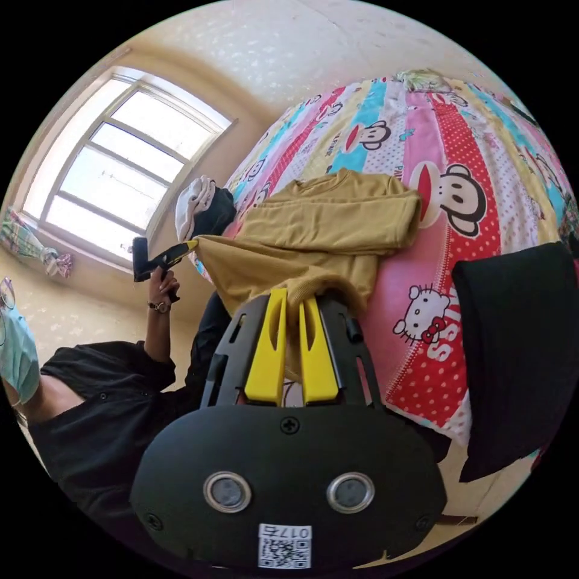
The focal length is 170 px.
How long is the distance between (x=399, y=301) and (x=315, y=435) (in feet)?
0.711

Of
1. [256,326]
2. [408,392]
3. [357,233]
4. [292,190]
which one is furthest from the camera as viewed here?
[292,190]

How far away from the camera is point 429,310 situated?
0.172 metres

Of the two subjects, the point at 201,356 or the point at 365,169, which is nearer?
the point at 365,169

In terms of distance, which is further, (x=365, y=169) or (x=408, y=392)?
(x=365, y=169)

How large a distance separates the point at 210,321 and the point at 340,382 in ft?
1.690

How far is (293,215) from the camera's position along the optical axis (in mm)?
368

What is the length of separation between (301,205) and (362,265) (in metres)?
0.221

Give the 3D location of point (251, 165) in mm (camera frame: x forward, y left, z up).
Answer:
(783, 208, 731)

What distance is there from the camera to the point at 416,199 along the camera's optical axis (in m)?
0.174

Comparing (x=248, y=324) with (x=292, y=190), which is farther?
(x=292, y=190)

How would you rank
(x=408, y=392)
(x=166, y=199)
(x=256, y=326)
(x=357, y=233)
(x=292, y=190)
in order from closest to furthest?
(x=256, y=326), (x=408, y=392), (x=357, y=233), (x=292, y=190), (x=166, y=199)

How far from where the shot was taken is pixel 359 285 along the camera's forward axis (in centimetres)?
23.2

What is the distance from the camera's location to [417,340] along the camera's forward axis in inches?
6.74

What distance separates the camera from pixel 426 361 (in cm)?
15.6

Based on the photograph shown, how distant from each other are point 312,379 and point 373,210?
28.3 centimetres

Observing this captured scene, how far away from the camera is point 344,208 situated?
0.288 metres

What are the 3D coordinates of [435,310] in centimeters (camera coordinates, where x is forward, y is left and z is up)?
(16.6, -19.0, -2.0)

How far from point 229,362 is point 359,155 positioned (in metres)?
0.524

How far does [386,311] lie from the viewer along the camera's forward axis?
208 mm

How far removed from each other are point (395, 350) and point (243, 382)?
0.668ft

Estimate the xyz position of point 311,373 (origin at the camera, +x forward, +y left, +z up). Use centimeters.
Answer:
(6.6, -1.0, -3.3)

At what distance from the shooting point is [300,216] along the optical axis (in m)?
0.353
